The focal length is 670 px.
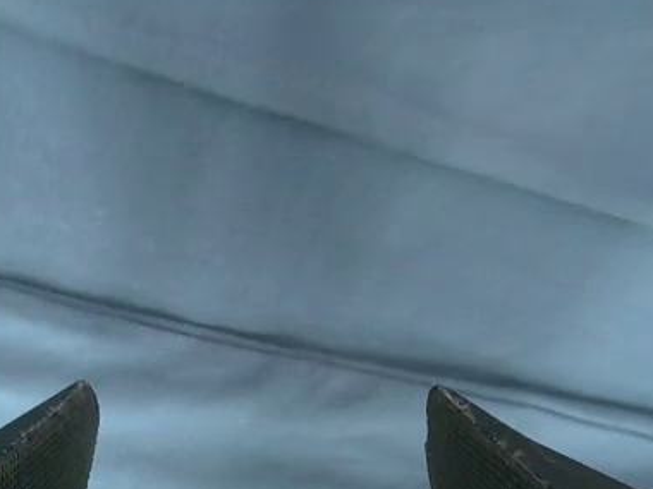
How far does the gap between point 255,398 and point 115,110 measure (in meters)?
0.091

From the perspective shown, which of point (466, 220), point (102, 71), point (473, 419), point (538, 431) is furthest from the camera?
point (538, 431)

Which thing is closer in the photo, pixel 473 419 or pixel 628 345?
pixel 473 419

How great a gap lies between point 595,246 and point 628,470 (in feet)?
0.252

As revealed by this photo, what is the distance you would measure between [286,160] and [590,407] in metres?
0.118

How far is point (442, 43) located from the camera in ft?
0.549

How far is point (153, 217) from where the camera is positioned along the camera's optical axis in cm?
17.4

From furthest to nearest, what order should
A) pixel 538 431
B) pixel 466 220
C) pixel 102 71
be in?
pixel 538 431, pixel 466 220, pixel 102 71

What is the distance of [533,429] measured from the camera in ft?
0.683

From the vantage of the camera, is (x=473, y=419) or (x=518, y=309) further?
(x=518, y=309)

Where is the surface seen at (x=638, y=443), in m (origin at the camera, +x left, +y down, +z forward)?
(-0.096, 0.062, 0.209)

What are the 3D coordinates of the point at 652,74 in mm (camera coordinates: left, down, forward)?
(-79, -41, 176)

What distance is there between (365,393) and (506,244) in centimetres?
6.0

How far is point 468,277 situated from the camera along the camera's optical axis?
191 millimetres

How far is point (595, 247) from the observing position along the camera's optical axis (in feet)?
0.628

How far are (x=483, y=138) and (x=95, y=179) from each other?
3.90 inches

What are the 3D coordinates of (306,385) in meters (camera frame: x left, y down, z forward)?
(0.006, 0.042, 0.198)

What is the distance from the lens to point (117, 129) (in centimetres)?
16.5

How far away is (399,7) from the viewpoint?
0.163m

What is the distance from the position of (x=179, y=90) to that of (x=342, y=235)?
0.056 metres

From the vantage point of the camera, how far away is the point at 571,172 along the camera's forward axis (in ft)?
0.601

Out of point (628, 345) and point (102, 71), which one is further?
point (628, 345)

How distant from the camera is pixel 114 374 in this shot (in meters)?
0.189
